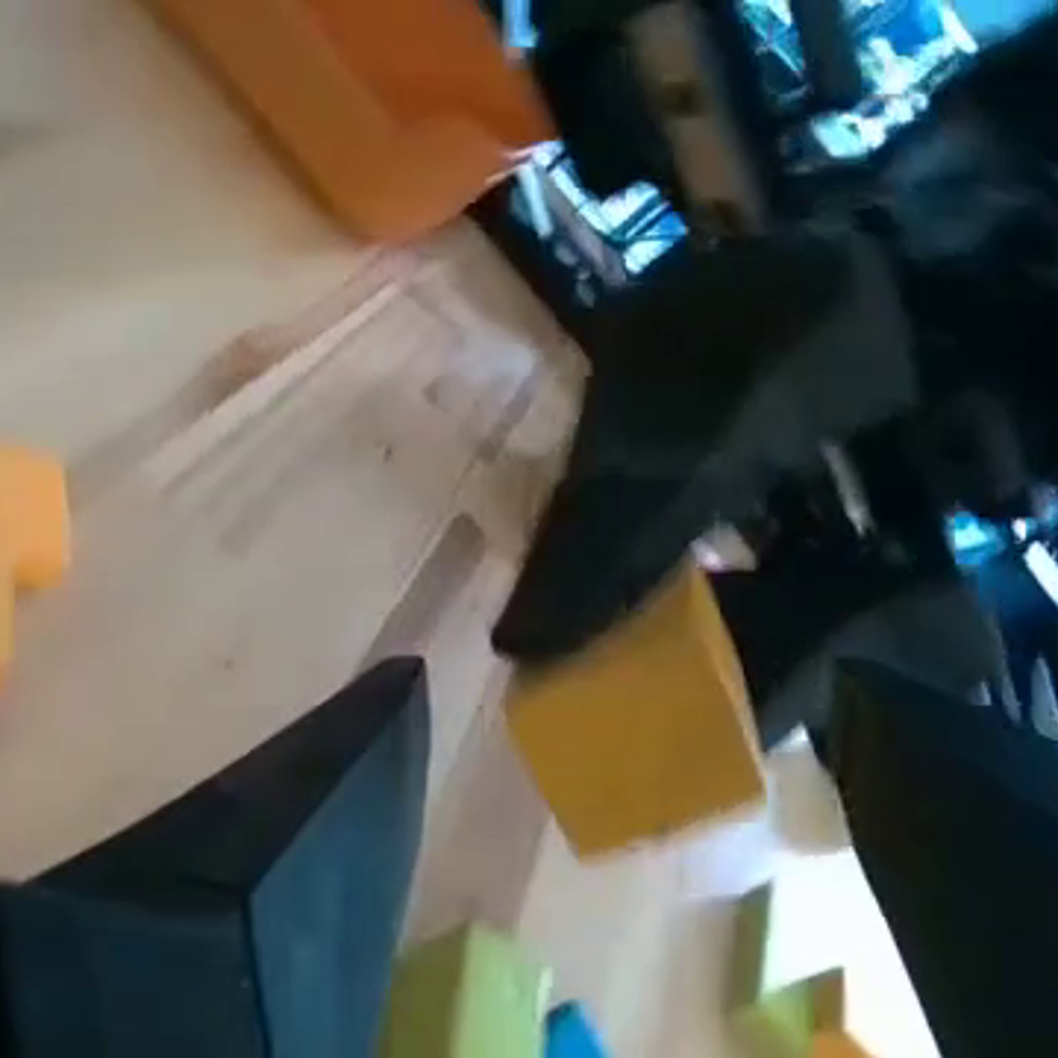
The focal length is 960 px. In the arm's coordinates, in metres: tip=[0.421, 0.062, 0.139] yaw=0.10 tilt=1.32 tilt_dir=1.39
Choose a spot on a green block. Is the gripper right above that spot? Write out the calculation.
Green block: pixel (468, 988)
Going straight down, the gripper lands at: (15, 1028)
Offset right in the picture ≈ 0.085 m
Offset up in the picture ≈ 0.026 m
Picture right, in the arm's axes = (cos(yaw), sin(yaw)) = (cos(0.10), sin(0.10)) = (0.995, 0.100)
Picture up, in the arm's axes = (-sin(yaw), cos(yaw)) = (-0.100, 0.995)
Move = offset right · picture right + offset up · picture up = 0.085 · (0.995, 0.100) + 0.026 · (-0.100, 0.995) = (0.082, 0.034) m
New position = tip + move = (0.421, 0.062) + (0.082, 0.034) = (0.503, 0.096) m
Length of the move = √(0.082² + 0.034²) = 0.089 m
Lined up (within 0.02 m)? 0.089 ≥ 0.02, so no
